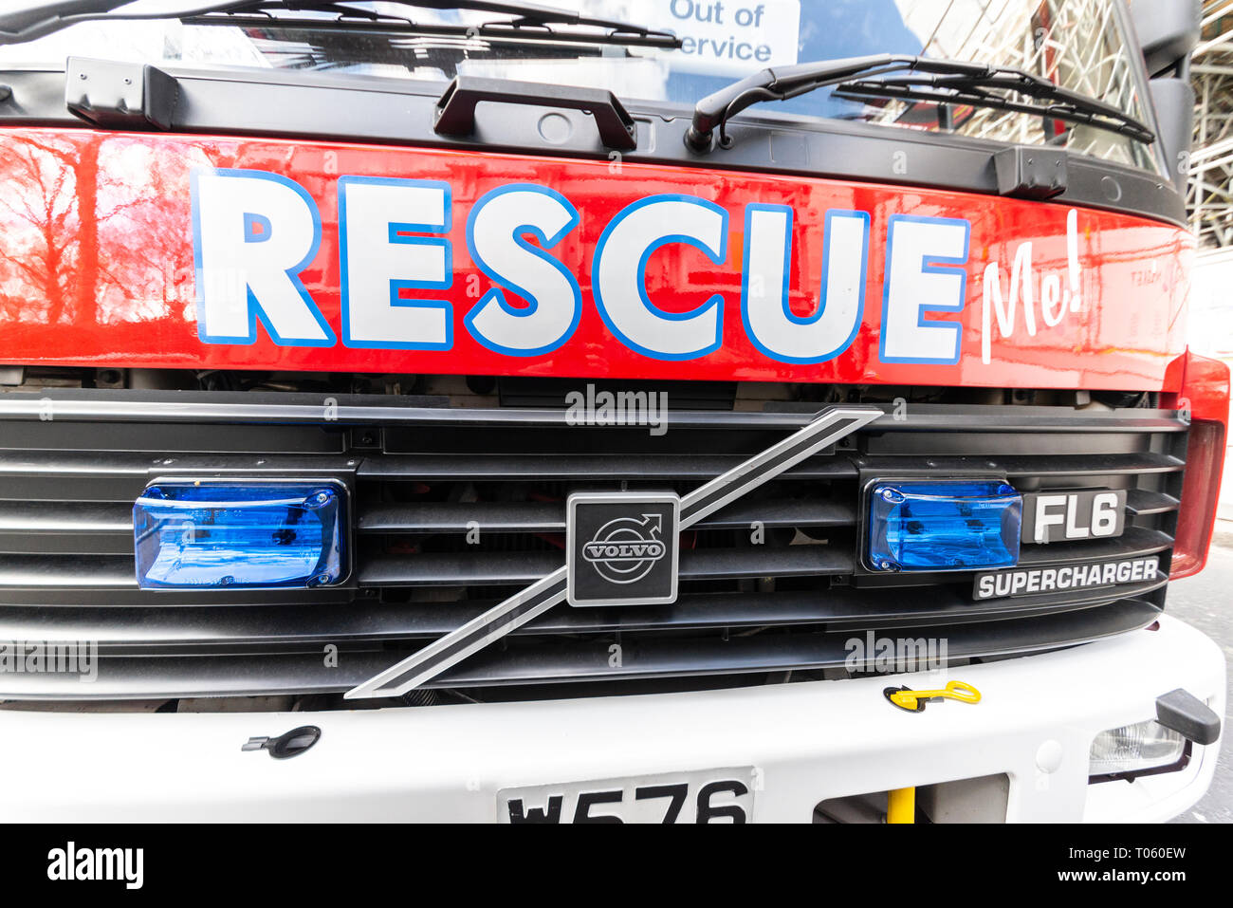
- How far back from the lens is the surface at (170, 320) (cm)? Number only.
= 74.2
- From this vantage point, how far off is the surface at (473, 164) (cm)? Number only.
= 76.8
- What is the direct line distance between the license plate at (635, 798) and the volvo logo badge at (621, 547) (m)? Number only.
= 0.275
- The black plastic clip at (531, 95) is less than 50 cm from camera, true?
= no
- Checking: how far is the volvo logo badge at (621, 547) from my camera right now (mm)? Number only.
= 817
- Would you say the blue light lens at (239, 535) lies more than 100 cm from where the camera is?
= no
